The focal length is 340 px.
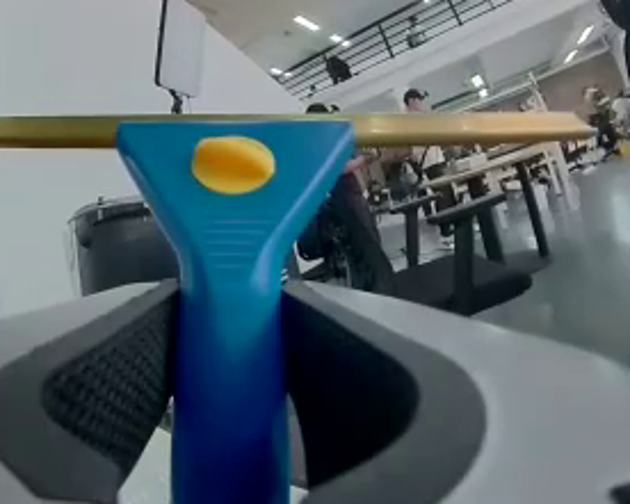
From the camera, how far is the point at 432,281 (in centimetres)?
133.1

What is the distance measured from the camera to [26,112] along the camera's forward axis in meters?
0.892

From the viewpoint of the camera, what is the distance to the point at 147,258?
1.486m

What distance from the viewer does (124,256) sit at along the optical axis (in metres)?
1.407

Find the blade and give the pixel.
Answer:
[409,131]

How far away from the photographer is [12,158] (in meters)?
0.869

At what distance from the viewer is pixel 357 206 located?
1.178 m

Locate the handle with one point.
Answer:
(227, 395)
